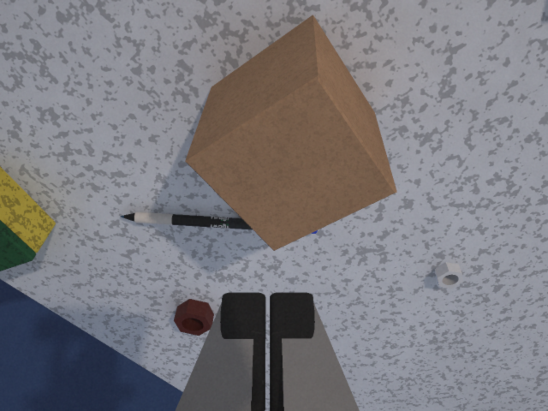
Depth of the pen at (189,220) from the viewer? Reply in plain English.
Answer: From where the picture was taken, the pen at (189,220) is about 27.9cm away.
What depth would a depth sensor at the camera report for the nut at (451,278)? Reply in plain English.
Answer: Measured from the camera, the nut at (451,278) is 30.7cm away.
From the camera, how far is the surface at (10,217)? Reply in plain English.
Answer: The surface at (10,217) sits 26.0cm from the camera.
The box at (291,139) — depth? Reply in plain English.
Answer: In camera coordinates, the box at (291,139) has a depth of 16.5cm.
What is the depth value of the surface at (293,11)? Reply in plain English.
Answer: The surface at (293,11) has a depth from the camera of 20.3cm.
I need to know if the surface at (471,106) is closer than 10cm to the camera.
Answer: No
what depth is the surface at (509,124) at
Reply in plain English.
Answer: The surface at (509,124) appears at a camera distance of 23.4cm.
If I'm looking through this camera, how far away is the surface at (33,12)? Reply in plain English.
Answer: Measured from the camera, the surface at (33,12) is 20.8cm away.
